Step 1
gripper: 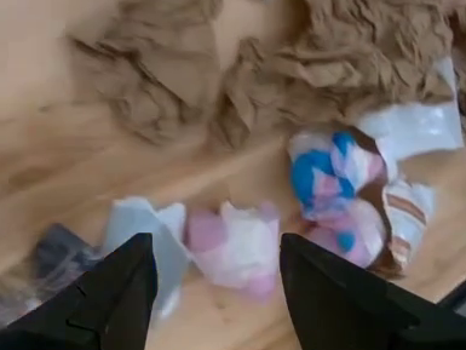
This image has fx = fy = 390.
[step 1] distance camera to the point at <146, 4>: 7.1in
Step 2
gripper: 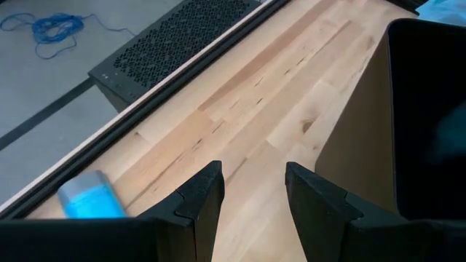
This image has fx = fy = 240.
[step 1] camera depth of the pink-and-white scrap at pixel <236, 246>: 8.4in
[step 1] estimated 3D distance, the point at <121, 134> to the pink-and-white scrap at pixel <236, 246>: 3.4in
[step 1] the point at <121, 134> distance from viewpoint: 8.0in
